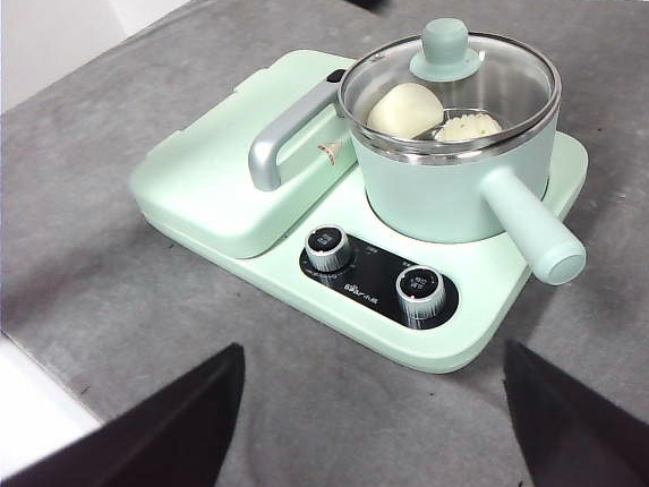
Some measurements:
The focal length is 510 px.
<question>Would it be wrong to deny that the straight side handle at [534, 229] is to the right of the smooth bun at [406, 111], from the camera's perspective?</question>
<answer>Yes.</answer>
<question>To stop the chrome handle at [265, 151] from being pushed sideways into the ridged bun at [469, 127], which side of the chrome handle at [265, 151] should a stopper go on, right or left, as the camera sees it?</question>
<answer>Right.</answer>
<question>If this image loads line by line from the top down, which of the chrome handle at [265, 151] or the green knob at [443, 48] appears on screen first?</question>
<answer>The green knob.</answer>
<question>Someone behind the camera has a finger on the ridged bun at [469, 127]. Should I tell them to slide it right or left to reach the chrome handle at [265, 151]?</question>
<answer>Left.</answer>
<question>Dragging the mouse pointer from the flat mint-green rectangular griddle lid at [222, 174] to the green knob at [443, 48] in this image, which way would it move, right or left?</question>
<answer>Right.</answer>
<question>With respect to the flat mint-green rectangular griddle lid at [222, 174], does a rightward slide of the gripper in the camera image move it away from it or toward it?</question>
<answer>Away from it.</answer>
